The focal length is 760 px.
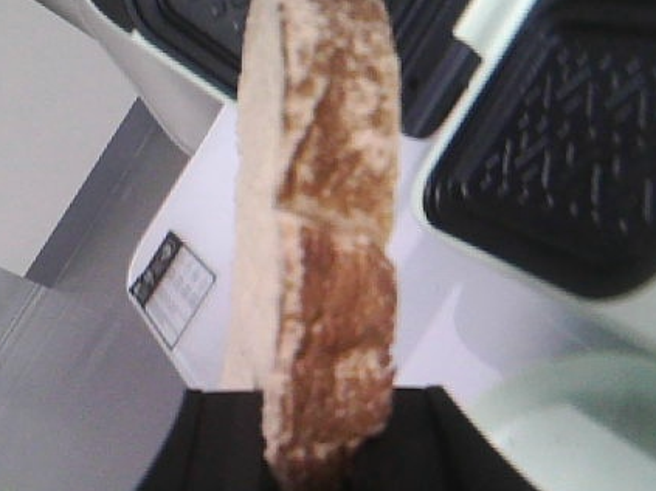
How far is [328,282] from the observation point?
10.2 cm

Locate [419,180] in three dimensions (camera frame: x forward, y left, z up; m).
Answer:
(0.380, -0.045, 0.032)

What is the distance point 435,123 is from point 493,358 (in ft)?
0.39

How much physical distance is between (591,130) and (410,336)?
6.18 inches

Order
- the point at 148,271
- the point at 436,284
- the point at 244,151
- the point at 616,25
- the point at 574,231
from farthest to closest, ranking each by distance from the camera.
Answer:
the point at 148,271
the point at 436,284
the point at 616,25
the point at 574,231
the point at 244,151

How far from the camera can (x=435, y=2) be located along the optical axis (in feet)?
1.22

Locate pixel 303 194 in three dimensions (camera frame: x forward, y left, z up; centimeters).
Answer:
(10.3, 0.3, 0.7)

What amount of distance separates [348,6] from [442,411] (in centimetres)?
6.0

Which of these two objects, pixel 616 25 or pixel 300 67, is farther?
pixel 616 25

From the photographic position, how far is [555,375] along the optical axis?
1.070 feet

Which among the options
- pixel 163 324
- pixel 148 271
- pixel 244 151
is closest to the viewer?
pixel 244 151

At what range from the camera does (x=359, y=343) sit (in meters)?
0.10

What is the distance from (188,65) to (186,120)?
16.70 inches

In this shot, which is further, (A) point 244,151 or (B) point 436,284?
(B) point 436,284

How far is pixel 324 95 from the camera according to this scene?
0.336 ft

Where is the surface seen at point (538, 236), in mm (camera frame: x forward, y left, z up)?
(313, -85, 4)

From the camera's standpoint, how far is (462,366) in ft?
1.28

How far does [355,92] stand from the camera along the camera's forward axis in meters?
0.10

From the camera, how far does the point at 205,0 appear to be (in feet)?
1.10

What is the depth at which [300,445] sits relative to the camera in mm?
104

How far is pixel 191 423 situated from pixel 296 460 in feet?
0.06

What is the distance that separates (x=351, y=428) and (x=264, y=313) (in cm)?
2.1

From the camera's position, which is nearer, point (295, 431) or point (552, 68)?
point (295, 431)
